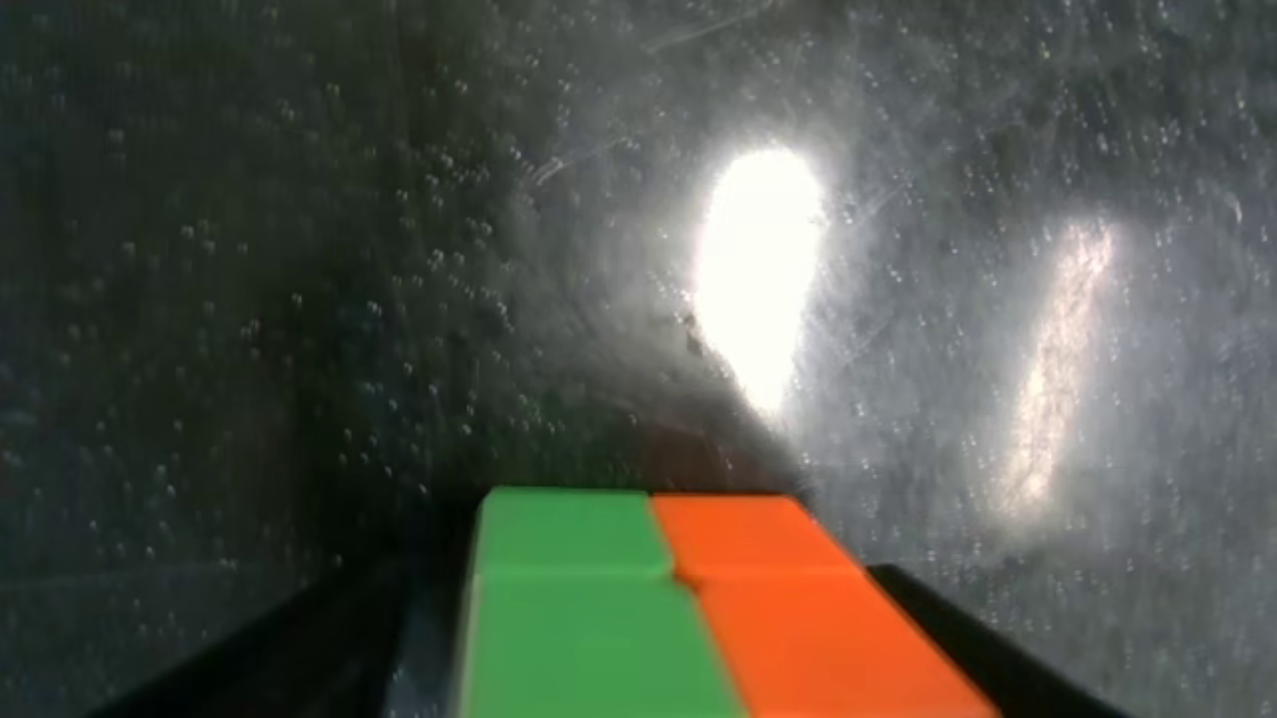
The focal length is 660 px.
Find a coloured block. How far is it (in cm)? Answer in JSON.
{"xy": [591, 649], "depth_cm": 6.7}
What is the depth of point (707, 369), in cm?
10.6
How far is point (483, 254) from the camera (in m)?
0.096
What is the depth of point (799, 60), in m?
0.098
